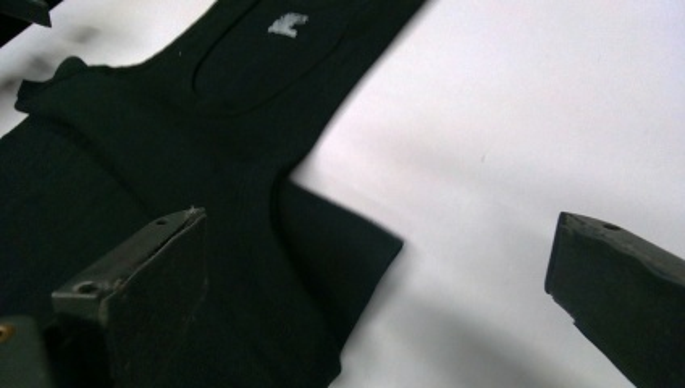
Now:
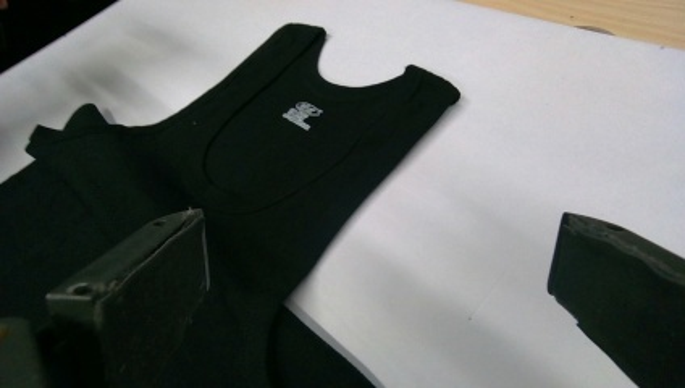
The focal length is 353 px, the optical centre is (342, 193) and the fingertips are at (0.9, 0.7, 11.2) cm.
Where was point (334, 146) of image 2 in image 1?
[322, 42]
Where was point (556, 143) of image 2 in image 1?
out of view
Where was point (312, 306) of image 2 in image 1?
[316, 178]
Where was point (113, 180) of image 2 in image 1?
[103, 112]
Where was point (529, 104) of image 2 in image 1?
out of view
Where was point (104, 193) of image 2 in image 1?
[95, 125]
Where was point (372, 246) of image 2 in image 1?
[372, 118]
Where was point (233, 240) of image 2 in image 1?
[229, 137]
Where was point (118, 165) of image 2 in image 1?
[107, 99]
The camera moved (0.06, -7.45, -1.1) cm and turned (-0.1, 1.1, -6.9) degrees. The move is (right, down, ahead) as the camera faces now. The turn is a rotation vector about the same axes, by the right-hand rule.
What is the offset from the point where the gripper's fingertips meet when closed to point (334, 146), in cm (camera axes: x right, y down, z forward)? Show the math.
In image 1: (322, 42)
Lens distortion: small
Without the rotation = (322, 42) rotated by (0.1, -1.1, 6.9) degrees = (334, 39)
Shift in y = 39 - 146 = -107 px
Pixels from centre = 39 - 193 = -154 px
Depth = (focal length × move down - pixels from centre × move ahead) / shift = (353 × (-7.45) - (-154) × (-1.1)) / (-107) = (-2629.85 - 169.4) / (-107) = -2799.25 / (-107) = 26.2 cm
Right of the camera = (x - centre x) × depth / focal length = (334 - 342) × 26.2 / 353 = -0.6 cm
Down from the camera = (y - centre y) × depth / focal length = (146 - 193) × 26.2 / 353 = -3.5 cm
Offset = (right, down, depth) - fingertips = (-0.6, -3.5, 26.2) - (0.9, 0.7, 11.2) = (-1.5, -4.2, 15.0) cm
Between the fingers? no
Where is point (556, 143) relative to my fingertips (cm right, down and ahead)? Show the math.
In image 1: out of view, so can't triangulate
Depth ≈ 22.5 cm
Right of the camera ≈ 13.8 cm
Down from the camera ≈ -3.3 cm
Offset = (right, down, depth) - fingertips = (13.8, -3.3, 22.5) - (0.9, 0.7, 11.2) = (12.9, -4.0, 11.3) cm
Between the fingers? no
